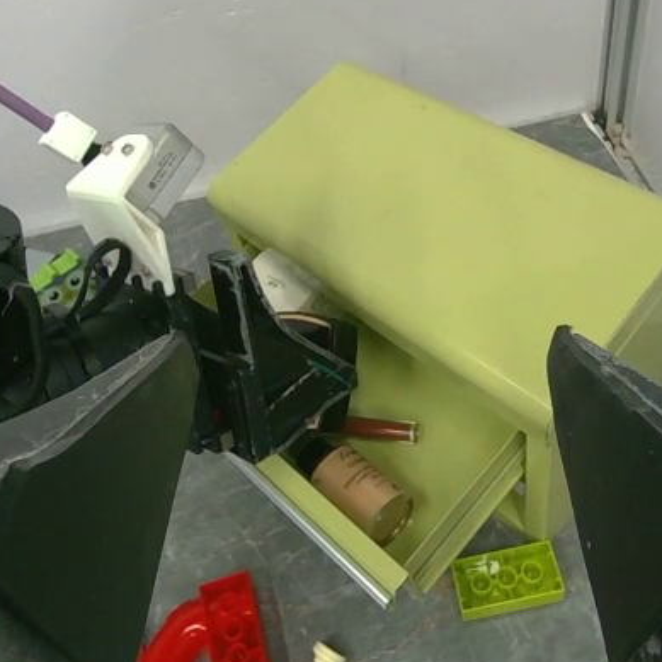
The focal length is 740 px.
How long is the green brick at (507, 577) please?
approximately 0.065 metres

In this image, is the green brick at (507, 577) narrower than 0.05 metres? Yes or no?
yes

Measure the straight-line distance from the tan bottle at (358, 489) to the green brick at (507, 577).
approximately 0.128 metres

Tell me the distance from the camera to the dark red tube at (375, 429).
approximately 0.458 metres

